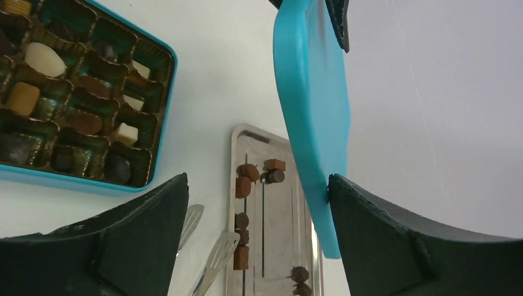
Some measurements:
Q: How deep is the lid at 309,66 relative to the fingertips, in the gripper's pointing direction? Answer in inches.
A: about 0.4in
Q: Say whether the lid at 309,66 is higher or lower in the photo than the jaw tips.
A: higher
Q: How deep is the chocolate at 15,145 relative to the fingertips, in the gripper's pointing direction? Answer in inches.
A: about 2.5in
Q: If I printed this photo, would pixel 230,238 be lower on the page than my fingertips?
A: yes
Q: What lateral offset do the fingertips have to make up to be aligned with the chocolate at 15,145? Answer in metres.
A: 0.208m to the left
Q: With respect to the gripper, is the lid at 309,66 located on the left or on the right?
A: right
